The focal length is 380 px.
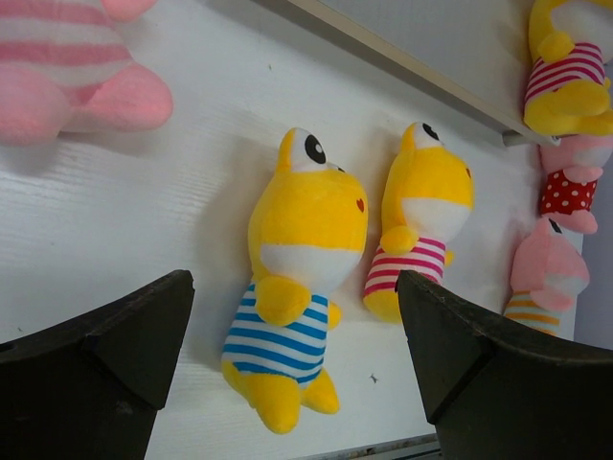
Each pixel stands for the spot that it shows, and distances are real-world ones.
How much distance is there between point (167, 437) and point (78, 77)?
24.8 centimetres

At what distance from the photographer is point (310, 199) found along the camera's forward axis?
25.1cm

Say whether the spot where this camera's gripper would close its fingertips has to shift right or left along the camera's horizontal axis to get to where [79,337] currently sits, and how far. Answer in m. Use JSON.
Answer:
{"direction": "left", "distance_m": 0.045}

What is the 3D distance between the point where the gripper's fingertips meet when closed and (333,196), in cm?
12.0

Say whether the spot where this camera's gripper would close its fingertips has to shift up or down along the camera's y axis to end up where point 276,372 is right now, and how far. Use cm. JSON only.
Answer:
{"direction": "down", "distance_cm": 7.3}

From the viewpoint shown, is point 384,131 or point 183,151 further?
point 384,131

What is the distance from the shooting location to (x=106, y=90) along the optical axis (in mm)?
200

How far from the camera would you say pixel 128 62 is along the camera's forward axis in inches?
8.26

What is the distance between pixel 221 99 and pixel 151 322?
0.751 feet

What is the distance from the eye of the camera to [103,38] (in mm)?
199

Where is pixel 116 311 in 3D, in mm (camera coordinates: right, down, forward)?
(-51, 20, 98)

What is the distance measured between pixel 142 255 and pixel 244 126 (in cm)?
13.1

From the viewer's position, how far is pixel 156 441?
0.895 ft

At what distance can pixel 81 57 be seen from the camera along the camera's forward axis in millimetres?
190

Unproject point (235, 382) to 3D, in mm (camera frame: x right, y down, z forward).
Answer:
(-51, 101, 255)

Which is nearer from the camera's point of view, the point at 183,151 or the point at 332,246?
the point at 332,246

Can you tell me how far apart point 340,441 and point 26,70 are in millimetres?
385

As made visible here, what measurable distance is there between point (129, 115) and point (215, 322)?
0.17 m

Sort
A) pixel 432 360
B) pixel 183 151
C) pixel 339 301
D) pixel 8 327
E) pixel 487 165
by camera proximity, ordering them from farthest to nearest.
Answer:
1. pixel 487 165
2. pixel 339 301
3. pixel 183 151
4. pixel 8 327
5. pixel 432 360

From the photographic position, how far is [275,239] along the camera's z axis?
0.24 metres

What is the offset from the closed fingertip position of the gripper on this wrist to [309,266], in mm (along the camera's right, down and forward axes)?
(6, 5, 101)

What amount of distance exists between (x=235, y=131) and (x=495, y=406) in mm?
276

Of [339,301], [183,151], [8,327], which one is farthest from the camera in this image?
[339,301]

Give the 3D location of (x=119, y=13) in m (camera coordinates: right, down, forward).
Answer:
(-0.111, -0.129, 0.216)

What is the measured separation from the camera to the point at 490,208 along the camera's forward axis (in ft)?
1.73

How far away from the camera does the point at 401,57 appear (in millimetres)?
330

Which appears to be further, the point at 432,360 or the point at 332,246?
the point at 332,246
